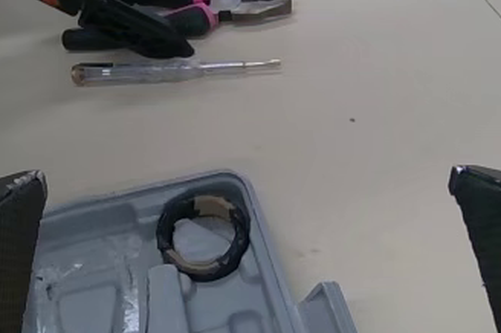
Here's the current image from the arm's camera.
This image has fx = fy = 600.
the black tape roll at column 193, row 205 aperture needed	5cm.
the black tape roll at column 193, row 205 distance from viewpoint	30cm.
